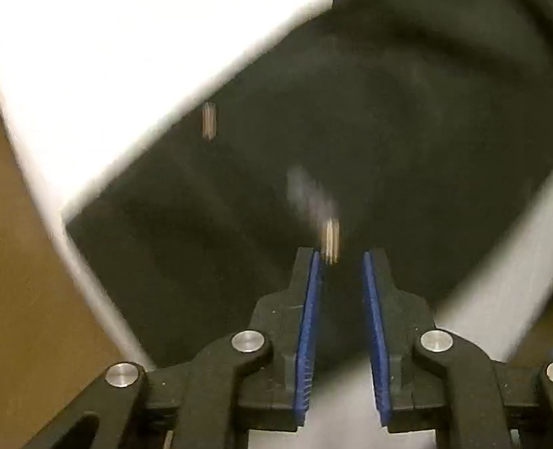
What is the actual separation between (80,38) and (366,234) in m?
0.464

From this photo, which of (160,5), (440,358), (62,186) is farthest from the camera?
(160,5)

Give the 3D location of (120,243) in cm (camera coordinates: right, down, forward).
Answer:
(-9.9, 1.5, 25.2)

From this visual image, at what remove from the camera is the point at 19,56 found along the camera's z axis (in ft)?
1.582

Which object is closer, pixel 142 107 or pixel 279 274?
pixel 279 274

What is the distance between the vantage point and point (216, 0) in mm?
452

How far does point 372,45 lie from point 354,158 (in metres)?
0.107

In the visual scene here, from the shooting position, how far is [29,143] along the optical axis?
40.2 centimetres

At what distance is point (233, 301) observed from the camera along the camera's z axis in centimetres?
22.3

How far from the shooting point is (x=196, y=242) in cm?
24.1

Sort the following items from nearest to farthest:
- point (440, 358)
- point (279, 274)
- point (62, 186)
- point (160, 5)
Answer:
1. point (440, 358)
2. point (279, 274)
3. point (62, 186)
4. point (160, 5)

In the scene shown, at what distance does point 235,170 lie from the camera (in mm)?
256

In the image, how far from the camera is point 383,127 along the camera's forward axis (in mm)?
252

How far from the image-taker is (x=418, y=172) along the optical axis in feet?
0.778

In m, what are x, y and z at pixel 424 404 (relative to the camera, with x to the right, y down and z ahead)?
(0.024, 0.033, 0.065)

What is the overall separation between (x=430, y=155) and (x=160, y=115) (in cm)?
25.9

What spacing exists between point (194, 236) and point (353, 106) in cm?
13.2

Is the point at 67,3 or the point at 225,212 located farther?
the point at 67,3

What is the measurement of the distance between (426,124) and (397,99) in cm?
2.7

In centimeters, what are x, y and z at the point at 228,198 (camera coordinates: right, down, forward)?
(-2.9, -1.5, 24.9)

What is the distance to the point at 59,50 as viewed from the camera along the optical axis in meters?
0.466

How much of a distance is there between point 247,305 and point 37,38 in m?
0.530

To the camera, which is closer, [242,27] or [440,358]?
[440,358]
